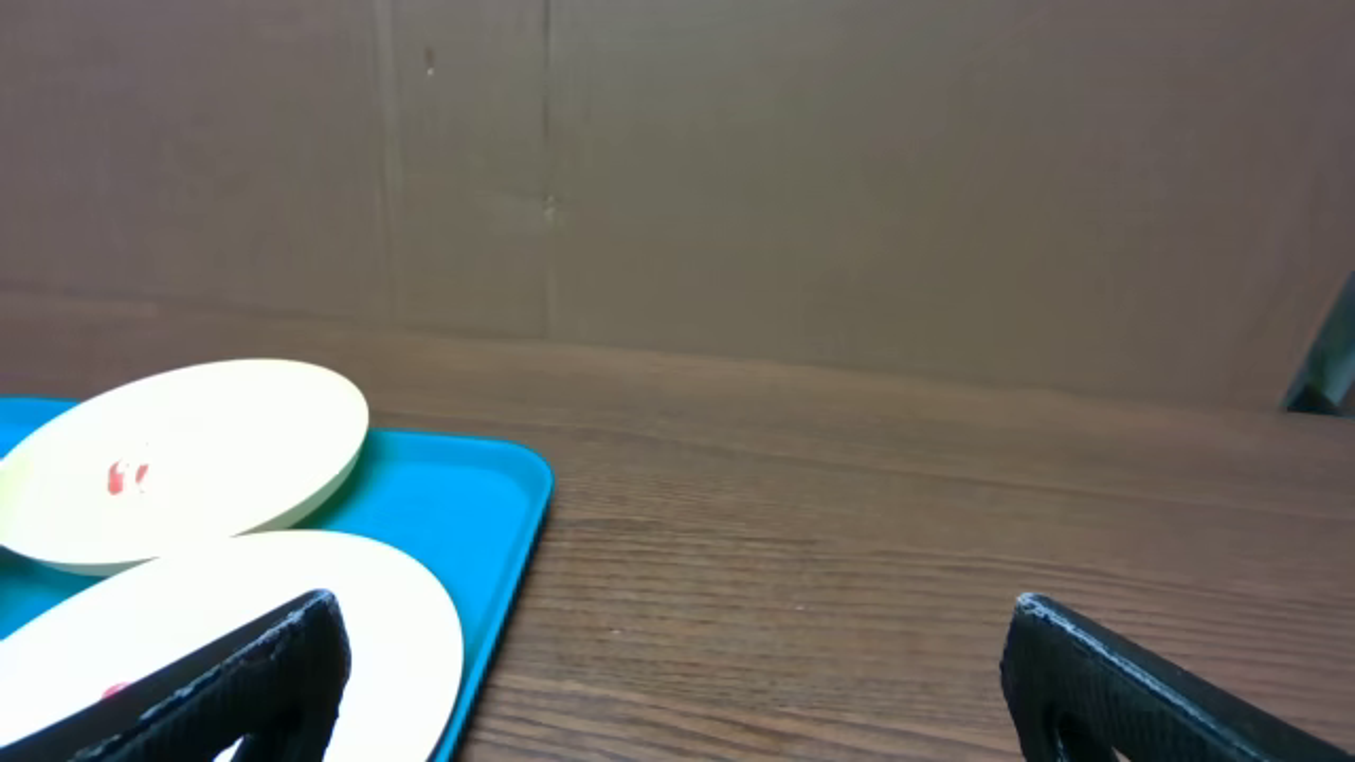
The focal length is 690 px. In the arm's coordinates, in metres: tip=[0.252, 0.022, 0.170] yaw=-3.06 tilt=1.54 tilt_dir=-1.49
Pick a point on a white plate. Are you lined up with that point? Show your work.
White plate: at (396, 636)
Where the gripper would land if lowered vertically: below the image
Error right in the image ≈ -0.111 m
Error up in the image ≈ 0.147 m
Image right, in the arm's axes = (cos(yaw), sin(yaw)) = (cos(-3.06), sin(-3.06)) = (-0.997, -0.082)
Image up, in the arm's axes = (-sin(yaw), cos(yaw)) = (0.082, -0.997)
Move = error right × image right + error up × image up = -0.111 × (-0.997, -0.082) + 0.147 × (0.082, -0.997) = (0.123, -0.137) m
New position = tip + move = (0.252, 0.022) + (0.123, -0.137) = (0.375, -0.115) m
Distance to move = √(0.123² + (-0.137)²) = 0.184 m
Lined up (within 0.02 m)? 0.184 ≥ 0.02, so no
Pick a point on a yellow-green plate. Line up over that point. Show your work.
Yellow-green plate: at (191, 458)
Where the gripper would land if lowered vertically: below the image
Error right in the image ≈ -0.285 m
Error up in the image ≈ 0.278 m
Image right, in the arm's axes = (cos(yaw), sin(yaw)) = (cos(-3.06), sin(-3.06)) = (-0.997, -0.082)
Image up, in the arm's axes = (-sin(yaw), cos(yaw)) = (0.082, -0.997)
Move = error right × image right + error up × image up = -0.285 × (-0.997, -0.082) + 0.278 × (0.082, -0.997) = (0.307, -0.254) m
New position = tip + move = (0.252, 0.022) + (0.307, -0.254) = (0.559, -0.232) m
Distance to move = √(0.307² + (-0.254)²) = 0.398 m
Lined up before moving (within 0.02 m)? 0.398 ≥ 0.02, so no
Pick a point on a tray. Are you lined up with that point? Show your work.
Tray: at (477, 498)
Where the gripper would land if lowered vertically: below the image
Error right in the image ≈ -0.108 m
Error up in the image ≈ 0.267 m
Image right, in the arm's axes = (cos(yaw), sin(yaw)) = (cos(-3.06), sin(-3.06)) = (-0.997, -0.082)
Image up, in the arm's axes = (-sin(yaw), cos(yaw)) = (0.082, -0.997)
Move = error right × image right + error up × image up = -0.108 × (-0.997, -0.082) + 0.267 × (0.082, -0.997) = (0.130, -0.257) m
New position = tip + move = (0.252, 0.022) + (0.130, -0.257) = (0.382, -0.235) m
Distance to move = √(0.130² + (-0.257)²) = 0.288 m
Lined up (within 0.02 m)? 0.288 ≥ 0.02, so no
